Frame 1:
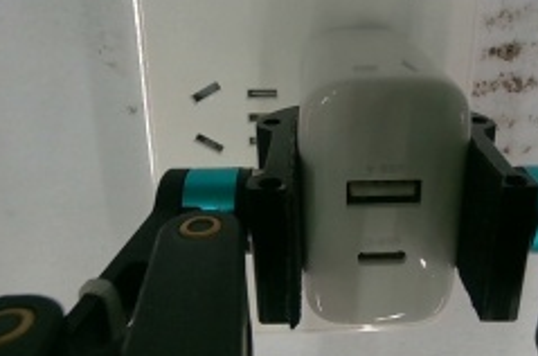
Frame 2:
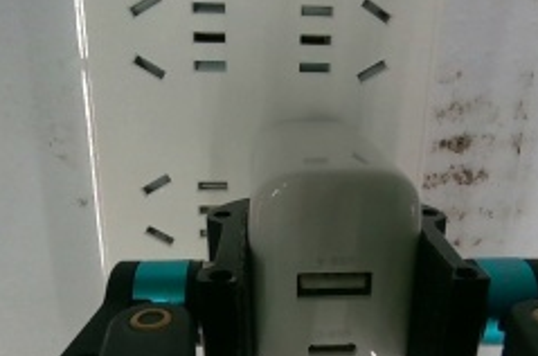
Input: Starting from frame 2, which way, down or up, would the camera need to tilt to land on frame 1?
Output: down
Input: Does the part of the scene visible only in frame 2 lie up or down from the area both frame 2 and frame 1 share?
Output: up
